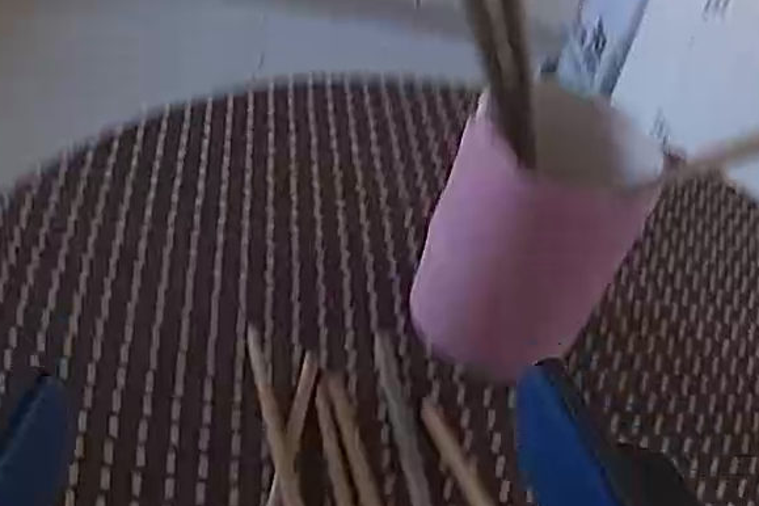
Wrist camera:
Which way should the gripper drift, right or left, to bump into the pink cup?
A) left
B) right
B)
Assuming x increases rightward, does the pink cup have a smaller x-coordinate than the image's centre pixel?
A) yes
B) no
B)
